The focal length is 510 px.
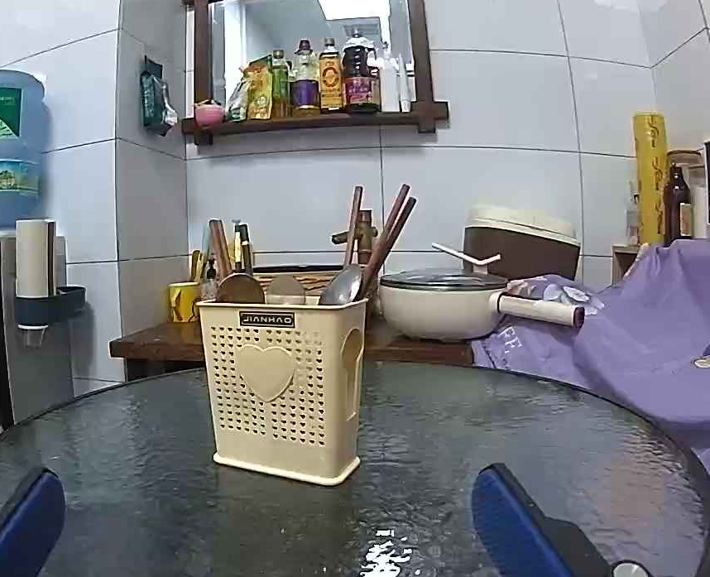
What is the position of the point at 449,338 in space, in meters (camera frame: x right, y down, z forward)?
(0.196, 0.099, 1.033)

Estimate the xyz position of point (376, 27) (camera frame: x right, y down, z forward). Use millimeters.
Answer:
(94, -794, 1419)

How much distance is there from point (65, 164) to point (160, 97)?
30.5 centimetres

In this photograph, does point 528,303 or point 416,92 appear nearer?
point 528,303

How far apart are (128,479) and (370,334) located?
75.8 cm

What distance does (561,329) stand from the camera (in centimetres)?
92.0

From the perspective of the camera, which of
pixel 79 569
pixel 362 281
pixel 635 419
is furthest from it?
pixel 635 419

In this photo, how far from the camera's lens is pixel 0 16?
1.10 m

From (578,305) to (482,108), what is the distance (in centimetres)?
73.0

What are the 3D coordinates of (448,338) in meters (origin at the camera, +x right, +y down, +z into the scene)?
(0.192, 0.101, 1.034)

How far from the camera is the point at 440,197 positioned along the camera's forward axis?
1.44 meters

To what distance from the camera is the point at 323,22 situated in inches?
56.40

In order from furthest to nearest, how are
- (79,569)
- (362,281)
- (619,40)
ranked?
(619,40), (362,281), (79,569)

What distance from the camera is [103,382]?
114.8 cm

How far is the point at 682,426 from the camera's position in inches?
24.92

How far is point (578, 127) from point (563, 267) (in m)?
0.49

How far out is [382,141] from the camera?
4.721 feet

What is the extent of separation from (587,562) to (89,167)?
128.7 centimetres

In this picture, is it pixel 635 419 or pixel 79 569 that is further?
pixel 635 419

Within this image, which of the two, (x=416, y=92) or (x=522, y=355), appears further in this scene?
(x=416, y=92)

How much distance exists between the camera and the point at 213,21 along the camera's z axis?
1.45 metres

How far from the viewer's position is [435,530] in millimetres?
349

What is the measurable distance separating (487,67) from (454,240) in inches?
20.96
